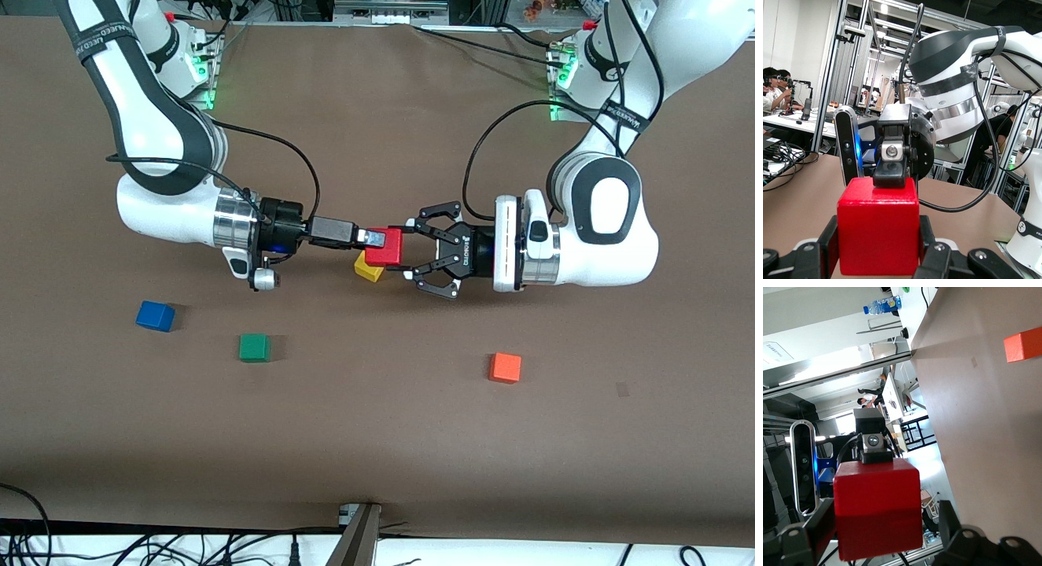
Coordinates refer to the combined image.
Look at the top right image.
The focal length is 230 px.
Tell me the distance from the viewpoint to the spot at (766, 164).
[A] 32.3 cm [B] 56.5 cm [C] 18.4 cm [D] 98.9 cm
D

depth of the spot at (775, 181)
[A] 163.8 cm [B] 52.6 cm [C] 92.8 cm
C

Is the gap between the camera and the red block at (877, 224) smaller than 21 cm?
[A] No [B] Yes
B

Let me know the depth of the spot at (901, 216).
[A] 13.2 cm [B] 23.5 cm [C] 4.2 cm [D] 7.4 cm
A

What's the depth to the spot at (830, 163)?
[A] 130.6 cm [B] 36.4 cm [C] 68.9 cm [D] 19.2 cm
A

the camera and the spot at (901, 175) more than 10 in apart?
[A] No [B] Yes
A

